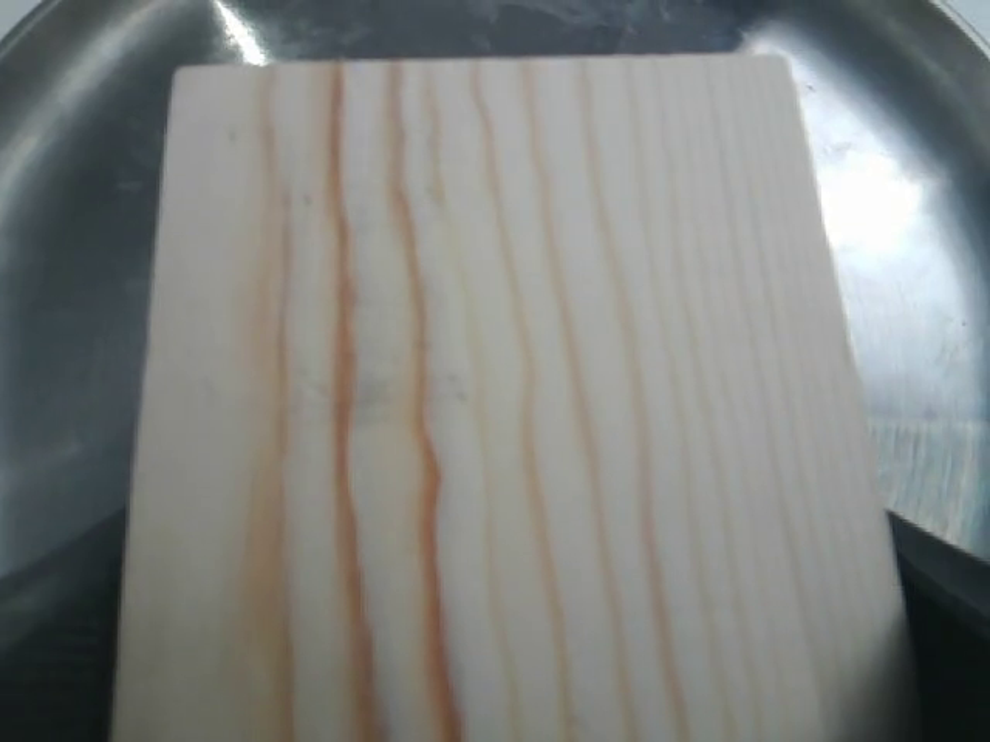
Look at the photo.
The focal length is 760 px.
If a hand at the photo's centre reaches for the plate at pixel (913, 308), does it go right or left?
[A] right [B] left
A
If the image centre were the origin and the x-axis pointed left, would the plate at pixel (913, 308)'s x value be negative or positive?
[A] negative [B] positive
A
